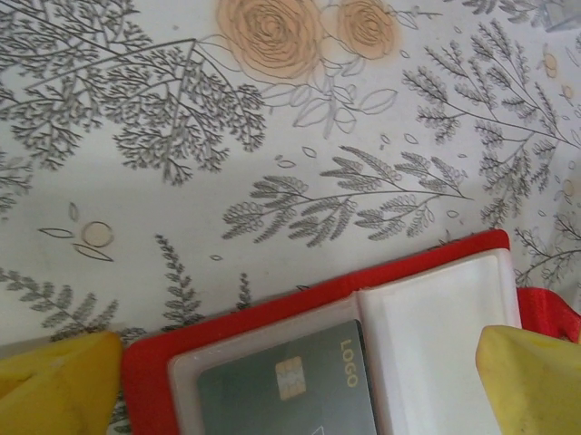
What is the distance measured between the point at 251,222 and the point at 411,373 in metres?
0.080

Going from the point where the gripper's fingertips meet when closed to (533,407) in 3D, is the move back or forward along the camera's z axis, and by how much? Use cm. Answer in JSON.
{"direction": "back", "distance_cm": 2.1}

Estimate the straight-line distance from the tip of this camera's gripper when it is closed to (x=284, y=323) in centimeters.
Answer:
1.5

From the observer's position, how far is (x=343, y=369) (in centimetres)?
11.2

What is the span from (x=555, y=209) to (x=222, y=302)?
17.4 centimetres

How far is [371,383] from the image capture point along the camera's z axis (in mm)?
117

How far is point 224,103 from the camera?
115 millimetres

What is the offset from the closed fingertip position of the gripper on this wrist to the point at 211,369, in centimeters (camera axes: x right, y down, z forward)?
(-2.5, 0.7, 0.3)

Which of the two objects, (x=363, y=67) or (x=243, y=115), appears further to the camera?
(x=363, y=67)

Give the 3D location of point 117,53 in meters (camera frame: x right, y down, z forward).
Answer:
(-0.052, -0.049, 0.104)

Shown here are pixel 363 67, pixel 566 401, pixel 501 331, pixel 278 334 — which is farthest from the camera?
pixel 363 67

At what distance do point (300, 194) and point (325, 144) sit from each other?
22 millimetres

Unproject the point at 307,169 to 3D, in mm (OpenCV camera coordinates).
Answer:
(5, -17, 125)

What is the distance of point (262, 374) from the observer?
10.2 centimetres

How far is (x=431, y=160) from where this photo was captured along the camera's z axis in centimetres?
14.9

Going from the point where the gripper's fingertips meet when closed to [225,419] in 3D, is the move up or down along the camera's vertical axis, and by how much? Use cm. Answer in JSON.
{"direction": "down", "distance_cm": 2.1}

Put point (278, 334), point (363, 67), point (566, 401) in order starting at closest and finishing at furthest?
1. point (566, 401)
2. point (278, 334)
3. point (363, 67)

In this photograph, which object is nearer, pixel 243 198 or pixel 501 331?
pixel 501 331

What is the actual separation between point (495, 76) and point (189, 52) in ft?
0.477

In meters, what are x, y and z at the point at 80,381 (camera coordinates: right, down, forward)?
(-0.047, 0.036, 0.077)

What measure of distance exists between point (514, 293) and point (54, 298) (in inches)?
6.56

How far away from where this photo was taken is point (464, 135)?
159 mm

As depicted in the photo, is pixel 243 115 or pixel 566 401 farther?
pixel 243 115

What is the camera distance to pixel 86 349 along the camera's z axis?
0.264 ft

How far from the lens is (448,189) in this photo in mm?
152

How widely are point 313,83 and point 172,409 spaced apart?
0.114 m

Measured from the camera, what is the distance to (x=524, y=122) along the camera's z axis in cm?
17.7
